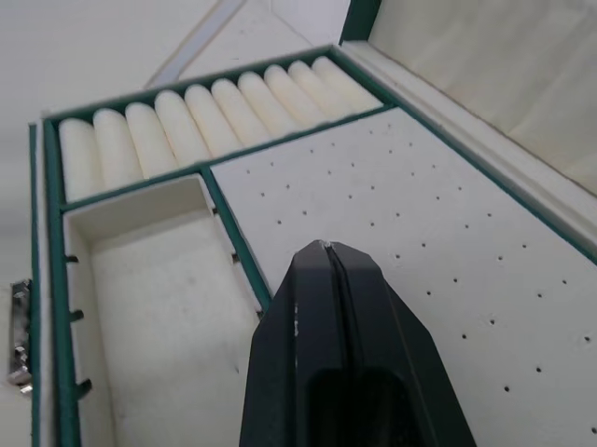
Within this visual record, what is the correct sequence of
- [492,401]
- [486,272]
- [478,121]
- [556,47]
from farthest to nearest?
[478,121] → [556,47] → [486,272] → [492,401]

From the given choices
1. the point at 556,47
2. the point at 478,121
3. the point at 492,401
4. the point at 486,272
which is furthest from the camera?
the point at 478,121

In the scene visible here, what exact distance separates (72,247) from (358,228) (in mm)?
98

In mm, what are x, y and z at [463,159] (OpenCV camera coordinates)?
(65, -26, 144)

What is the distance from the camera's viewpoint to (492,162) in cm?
14.4

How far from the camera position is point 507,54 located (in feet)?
0.502

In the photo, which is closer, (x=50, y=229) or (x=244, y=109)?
(x=50, y=229)

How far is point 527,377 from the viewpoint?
0.093 meters

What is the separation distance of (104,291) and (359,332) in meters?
0.102

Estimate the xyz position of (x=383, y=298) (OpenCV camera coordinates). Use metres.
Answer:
(0.016, 0.014, 0.070)

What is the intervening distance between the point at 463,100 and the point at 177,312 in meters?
0.158

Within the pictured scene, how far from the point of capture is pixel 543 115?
0.473 feet

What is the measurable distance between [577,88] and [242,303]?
144mm

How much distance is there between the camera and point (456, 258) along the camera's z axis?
115 millimetres

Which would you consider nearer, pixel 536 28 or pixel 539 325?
pixel 539 325

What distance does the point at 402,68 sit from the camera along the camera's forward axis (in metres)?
0.202

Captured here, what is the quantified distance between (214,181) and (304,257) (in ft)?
0.216

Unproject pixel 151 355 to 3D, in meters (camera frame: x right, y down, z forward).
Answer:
(-0.045, 0.040, 0.112)

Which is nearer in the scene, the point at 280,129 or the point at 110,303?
the point at 110,303

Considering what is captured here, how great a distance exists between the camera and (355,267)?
0.079 m

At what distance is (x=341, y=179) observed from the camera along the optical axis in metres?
0.138

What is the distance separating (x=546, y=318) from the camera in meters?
0.102
